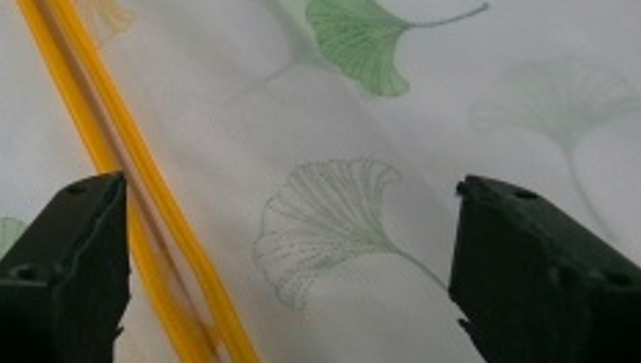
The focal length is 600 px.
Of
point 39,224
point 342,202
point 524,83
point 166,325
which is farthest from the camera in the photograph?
point 524,83

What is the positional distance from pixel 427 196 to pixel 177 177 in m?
0.074

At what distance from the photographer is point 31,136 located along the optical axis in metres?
0.175

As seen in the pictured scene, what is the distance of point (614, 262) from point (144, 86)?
146mm

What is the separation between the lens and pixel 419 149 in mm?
189

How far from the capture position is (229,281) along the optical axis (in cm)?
16.2

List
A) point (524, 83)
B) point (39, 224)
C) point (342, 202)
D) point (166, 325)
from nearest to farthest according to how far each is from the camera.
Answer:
point (39, 224), point (166, 325), point (342, 202), point (524, 83)

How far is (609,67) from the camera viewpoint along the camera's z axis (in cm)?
21.0

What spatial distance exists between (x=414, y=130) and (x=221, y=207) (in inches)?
2.56

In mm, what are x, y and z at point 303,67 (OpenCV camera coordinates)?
(-6, -37, 196)

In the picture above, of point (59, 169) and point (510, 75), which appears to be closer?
point (59, 169)

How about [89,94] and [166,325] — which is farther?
[89,94]

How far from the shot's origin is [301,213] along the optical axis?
17.3cm

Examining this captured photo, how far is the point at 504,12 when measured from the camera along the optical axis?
21.6cm

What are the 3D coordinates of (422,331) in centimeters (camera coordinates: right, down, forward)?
(2.6, 3.9, 16.3)

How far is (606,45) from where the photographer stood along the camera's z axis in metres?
0.214

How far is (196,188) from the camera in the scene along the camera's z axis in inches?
6.79

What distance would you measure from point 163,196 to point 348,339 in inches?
2.55

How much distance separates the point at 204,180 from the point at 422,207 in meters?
0.064

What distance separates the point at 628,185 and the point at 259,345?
4.69 inches

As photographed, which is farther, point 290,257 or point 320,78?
point 320,78

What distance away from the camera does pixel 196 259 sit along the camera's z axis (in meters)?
0.163

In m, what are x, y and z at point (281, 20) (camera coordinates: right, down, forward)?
(-0.014, -0.055, 0.204)
